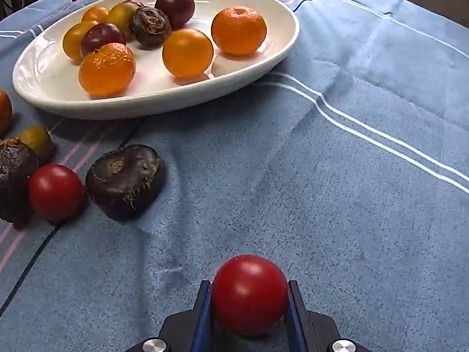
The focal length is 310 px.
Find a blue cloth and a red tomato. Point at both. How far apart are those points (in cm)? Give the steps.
Blue cloth: at (395, 165), depth ≈ 18.1 cm
Red tomato: at (249, 287), depth ≈ 10.6 cm
Offset across the image ≈ 11.1 cm
Depth offset = 18.1 - 10.6 = 7.5 cm
Distance = √(offset across the image² + depth offset²) = √(11.1² + 7.5²) = 13.4 cm
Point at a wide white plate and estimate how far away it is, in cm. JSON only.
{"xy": [43, 75], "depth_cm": 20.6}
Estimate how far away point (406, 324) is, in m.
0.124
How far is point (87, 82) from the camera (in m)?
0.177
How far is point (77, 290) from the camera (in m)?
0.124
